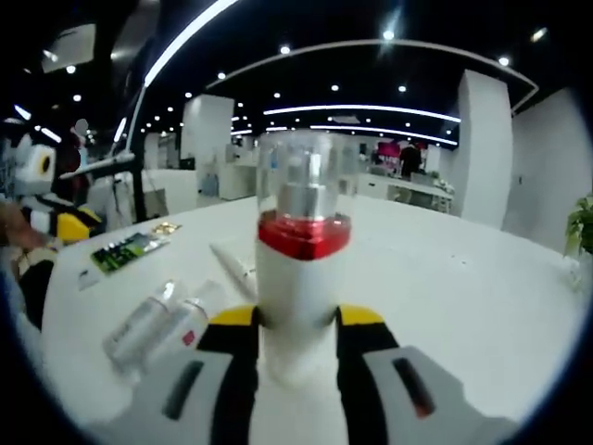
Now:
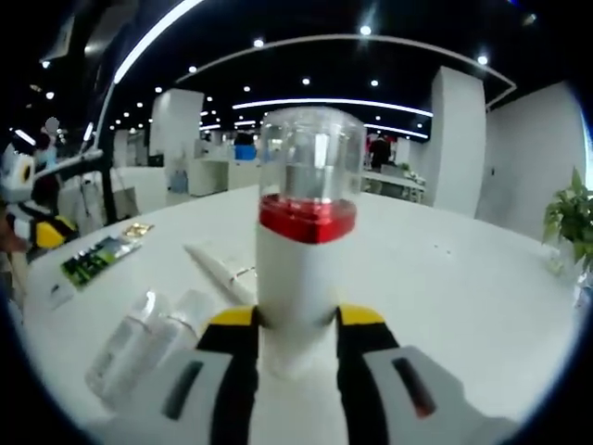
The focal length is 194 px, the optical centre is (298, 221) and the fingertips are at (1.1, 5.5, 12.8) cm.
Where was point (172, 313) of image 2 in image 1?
[189, 298]
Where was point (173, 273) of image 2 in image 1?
[196, 266]
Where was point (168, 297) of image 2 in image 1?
[187, 285]
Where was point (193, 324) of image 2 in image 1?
[206, 308]
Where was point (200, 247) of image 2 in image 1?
[223, 245]
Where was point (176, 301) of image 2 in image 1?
[194, 288]
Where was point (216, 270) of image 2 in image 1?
[233, 265]
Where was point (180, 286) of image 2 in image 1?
[200, 277]
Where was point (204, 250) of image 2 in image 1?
[225, 248]
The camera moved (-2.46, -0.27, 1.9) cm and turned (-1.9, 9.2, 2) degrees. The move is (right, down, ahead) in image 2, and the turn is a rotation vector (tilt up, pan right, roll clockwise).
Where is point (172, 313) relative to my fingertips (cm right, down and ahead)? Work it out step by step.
In image 1: (189, 298)
Lens distortion: too large to triangulate
Estimated depth ≈ 14.9 cm
Right of the camera ≈ -12.7 cm
Down from the camera ≈ 9.4 cm
From the fingertips = (right, down, depth) − fingertips = (-12.7, 9.4, 14.9) − (1.1, 5.5, 12.8) = (-13.8, 3.9, 2.1) cm
Between the fingers? no
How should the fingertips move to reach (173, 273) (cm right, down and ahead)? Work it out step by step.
In image 1: (196, 266)
Lens distortion: too large to triangulate
Estimated depth ≈ 21.4 cm
Right of the camera ≈ -16.6 cm
Down from the camera ≈ 7.1 cm
From the fingertips = (right, down, depth) − fingertips = (-16.6, 7.1, 21.4) − (1.1, 5.5, 12.8) = (-17.7, 1.6, 8.6) cm
Between the fingers? no
